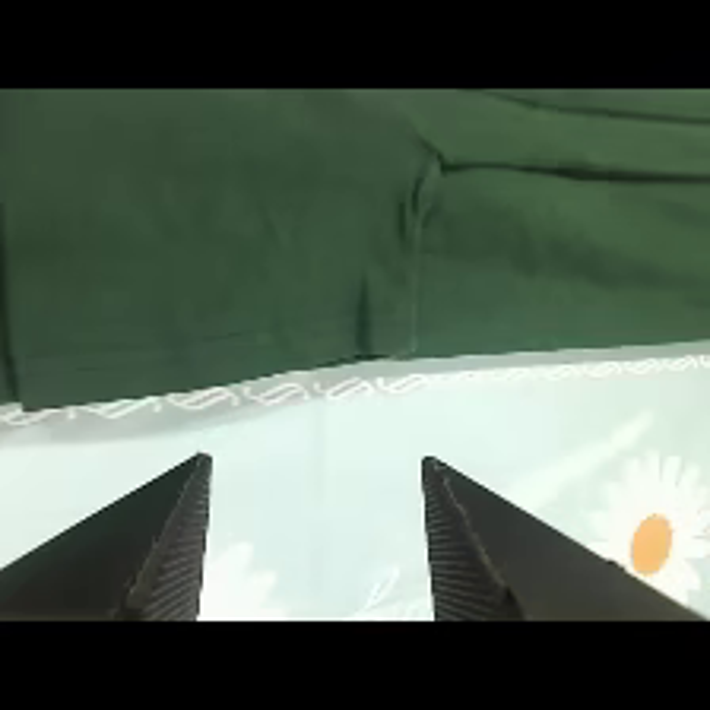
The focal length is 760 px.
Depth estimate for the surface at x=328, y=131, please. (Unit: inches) About 13.3 in
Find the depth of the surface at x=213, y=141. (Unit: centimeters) About 31.5 cm
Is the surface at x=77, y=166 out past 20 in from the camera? No
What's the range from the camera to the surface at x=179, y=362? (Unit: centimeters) About 31.8 cm
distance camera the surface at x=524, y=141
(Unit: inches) About 15.5 in
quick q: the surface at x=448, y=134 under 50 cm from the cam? Yes
